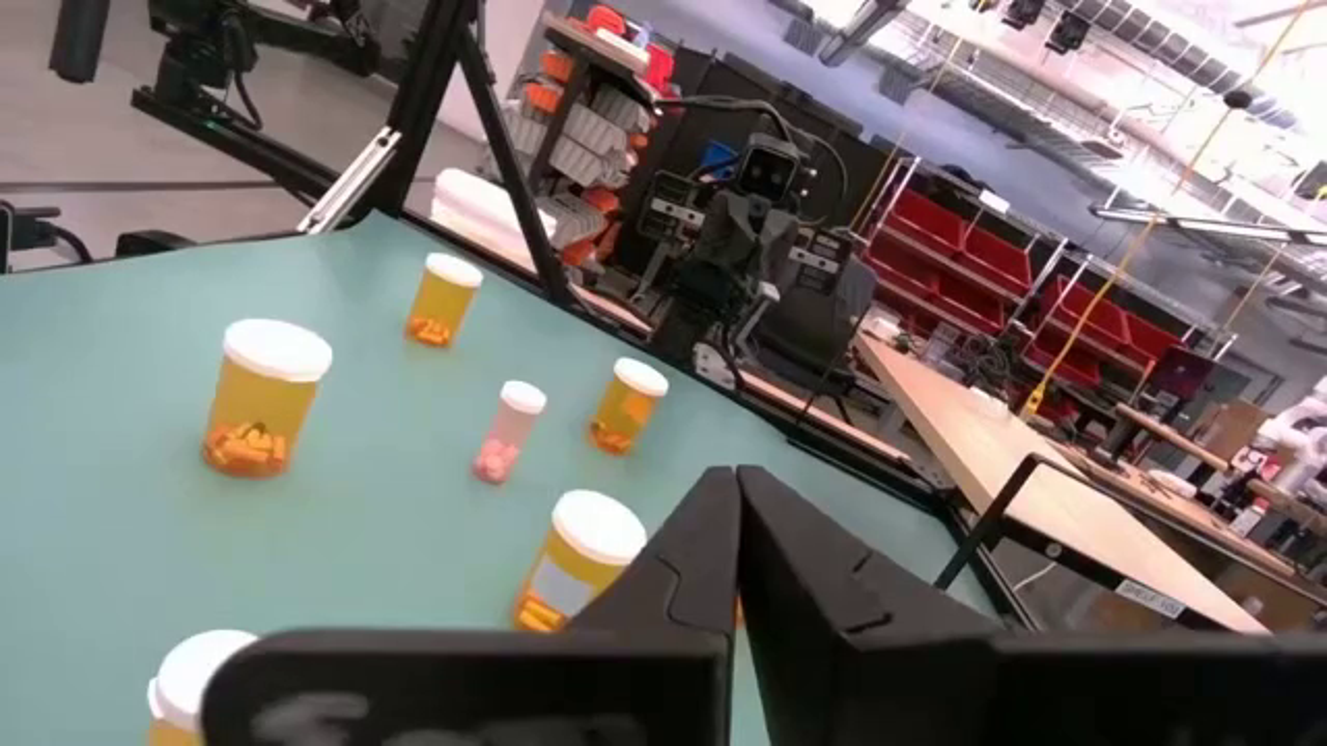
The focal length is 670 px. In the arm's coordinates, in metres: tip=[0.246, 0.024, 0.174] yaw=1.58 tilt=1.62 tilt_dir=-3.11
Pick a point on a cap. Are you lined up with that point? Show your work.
Cap: pixel (168, 703)
Where the gripper would land if it went straight down: below the image
Offset right in the image ~ -0.088 m
Offset up in the image ~ 0.038 m
Image right, in the arm's axes = (cos(yaw), sin(yaw)) = (cos(1.58), sin(1.58)) = (-0.009, 1.000)
Image up, in the arm's axes = (-sin(yaw), cos(yaw)) = (-1.000, -0.009)
Move = offset right * image right + offset up * image up = -0.088 * (-0.009, 1.000) + 0.038 * (-1.000, -0.009) = (-0.037, -0.088) m
Target = tip + move = (0.246, 0.024) + (-0.037, -0.088) = (0.209, -0.064) m
Distance to move = sqrt((-0.037)**2 + (-0.088)**2) = 0.095 m
Lined up (within 0.02 m)? 0.095 >= 0.02, so no
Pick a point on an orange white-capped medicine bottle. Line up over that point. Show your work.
Orange white-capped medicine bottle: pixel (278, 355)
Where the gripper would land if it went straight down: below the image
Offset right in the image ~ -0.153 m
Offset up in the image ~ 0.194 m
Image right, in the arm's axes = (cos(yaw), sin(yaw)) = (cos(1.58), sin(1.58)) = (-0.009, 1.000)
Image up, in the arm's axes = (-sin(yaw), cos(yaw)) = (-1.000, -0.009)
Move = offset right * image right + offset up * image up = -0.153 * (-0.009, 1.000) + 0.194 * (-1.000, -0.009) = (-0.193, -0.155) m
Target = tip + move = (0.246, 0.024) + (-0.193, -0.155) = (0.053, -0.131) m
Distance to move = sqrt((-0.193)**2 + (-0.155)**2) = 0.248 m
Already lined up (within 0.02 m)? 0.248 >= 0.02, so no
